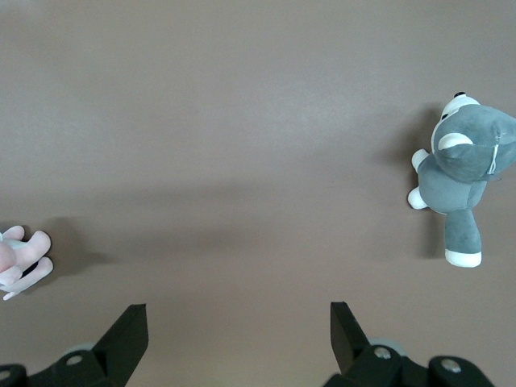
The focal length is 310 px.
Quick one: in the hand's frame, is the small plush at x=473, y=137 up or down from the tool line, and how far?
up 10.8 cm
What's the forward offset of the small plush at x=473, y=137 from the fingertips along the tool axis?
about 27.8 cm
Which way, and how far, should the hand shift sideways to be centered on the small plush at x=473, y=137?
right 31.1 cm
